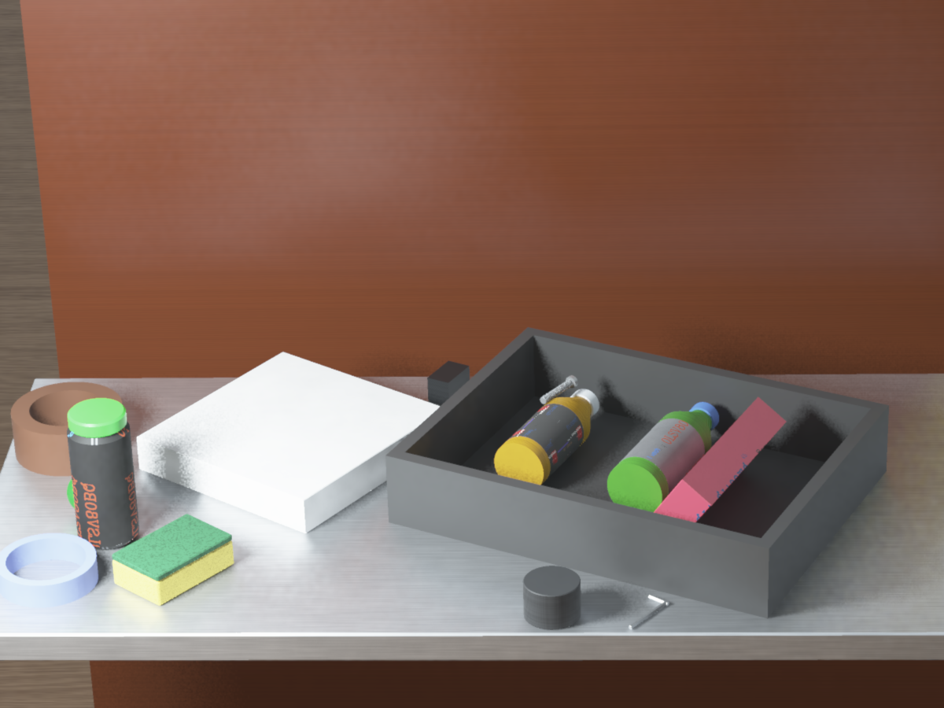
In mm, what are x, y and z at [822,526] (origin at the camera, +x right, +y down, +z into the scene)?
(332, 164, 2805)

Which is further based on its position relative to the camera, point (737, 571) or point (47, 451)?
point (47, 451)

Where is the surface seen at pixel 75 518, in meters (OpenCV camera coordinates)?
(-0.383, 0.159, 2.863)

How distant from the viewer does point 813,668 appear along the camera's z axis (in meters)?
3.513

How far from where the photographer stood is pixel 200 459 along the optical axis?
2.932 metres

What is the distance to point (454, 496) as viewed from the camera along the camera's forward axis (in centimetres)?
283.5

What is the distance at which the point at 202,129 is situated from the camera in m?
3.223

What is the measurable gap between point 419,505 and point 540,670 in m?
0.721

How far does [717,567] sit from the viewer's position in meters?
2.719

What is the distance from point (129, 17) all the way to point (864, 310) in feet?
2.856

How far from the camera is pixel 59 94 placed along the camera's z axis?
126.43 inches

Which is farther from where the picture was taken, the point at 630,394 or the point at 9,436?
the point at 9,436

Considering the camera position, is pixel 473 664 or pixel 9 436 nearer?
pixel 473 664

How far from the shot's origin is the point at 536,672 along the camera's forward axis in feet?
11.590

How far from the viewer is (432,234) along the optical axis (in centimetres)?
327.0

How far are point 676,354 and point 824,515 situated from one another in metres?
0.555

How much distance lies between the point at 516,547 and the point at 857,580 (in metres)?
0.324

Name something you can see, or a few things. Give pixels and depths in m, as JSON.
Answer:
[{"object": "bolt", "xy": [560, 389], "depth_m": 2.998}, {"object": "bottle", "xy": [663, 458], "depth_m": 2.865}]
